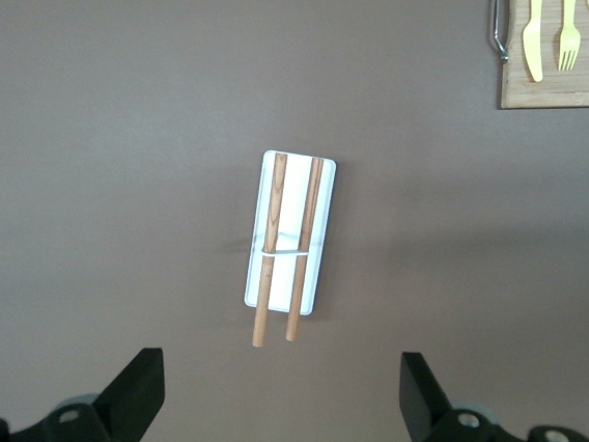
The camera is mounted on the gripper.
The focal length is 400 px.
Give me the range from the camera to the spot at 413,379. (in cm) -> Close to 13.0 centimetres.
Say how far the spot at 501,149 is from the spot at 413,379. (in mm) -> About 533 millimetres apart.
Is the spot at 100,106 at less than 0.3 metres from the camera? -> no
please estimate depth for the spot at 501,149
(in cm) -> Around 56.9 centimetres.
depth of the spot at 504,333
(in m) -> Roughly 0.610 metres.
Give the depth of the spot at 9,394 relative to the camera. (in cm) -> Close to 67.7 centimetres.
